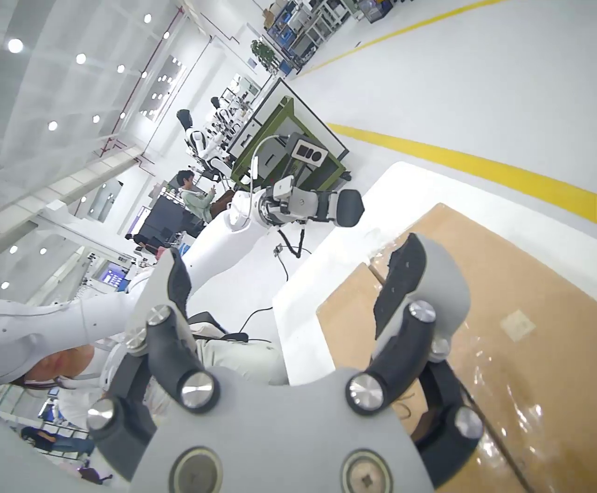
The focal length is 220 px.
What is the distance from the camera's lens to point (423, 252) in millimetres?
83

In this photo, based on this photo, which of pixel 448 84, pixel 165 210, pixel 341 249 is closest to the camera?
pixel 341 249

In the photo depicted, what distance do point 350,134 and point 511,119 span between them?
53.46 inches

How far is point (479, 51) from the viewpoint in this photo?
1356mm

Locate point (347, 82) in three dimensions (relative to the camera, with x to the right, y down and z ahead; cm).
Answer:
(79.0, -208.8, 285.4)

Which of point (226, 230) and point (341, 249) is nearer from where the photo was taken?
point (226, 230)

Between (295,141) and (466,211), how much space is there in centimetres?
35.6

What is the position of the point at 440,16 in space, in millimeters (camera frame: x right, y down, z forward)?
(1515, -2203, 1916)

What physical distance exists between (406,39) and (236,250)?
10.379 ft

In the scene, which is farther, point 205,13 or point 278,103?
point 205,13

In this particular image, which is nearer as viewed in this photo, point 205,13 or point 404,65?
point 404,65

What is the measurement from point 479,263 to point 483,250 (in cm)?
1.5

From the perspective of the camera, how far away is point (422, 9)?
2.233 m

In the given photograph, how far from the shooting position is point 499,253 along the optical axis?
0.200 m

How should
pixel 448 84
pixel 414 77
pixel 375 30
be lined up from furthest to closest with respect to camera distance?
pixel 375 30
pixel 414 77
pixel 448 84

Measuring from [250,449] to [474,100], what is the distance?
1.875m

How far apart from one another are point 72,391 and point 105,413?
3.483 feet

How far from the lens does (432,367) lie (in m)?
0.073

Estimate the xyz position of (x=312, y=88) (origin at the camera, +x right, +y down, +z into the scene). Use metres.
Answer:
(0.452, -2.779, 3.994)

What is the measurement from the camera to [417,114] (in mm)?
1576

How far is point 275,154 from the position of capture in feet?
5.937

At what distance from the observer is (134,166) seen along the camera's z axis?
5543 mm

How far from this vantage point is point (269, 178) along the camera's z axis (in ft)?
6.256
